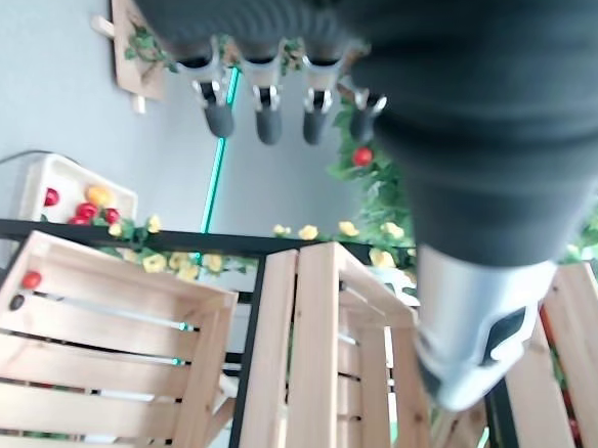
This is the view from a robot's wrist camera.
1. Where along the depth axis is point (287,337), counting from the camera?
About 0.452 m.
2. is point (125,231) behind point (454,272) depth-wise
Yep
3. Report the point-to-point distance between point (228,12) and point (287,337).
Close to 0.428 m.
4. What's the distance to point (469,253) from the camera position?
Roughly 0.079 m from the viewpoint.
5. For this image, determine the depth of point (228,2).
About 0.080 m from the camera.
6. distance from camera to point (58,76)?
It's about 1.210 m away.
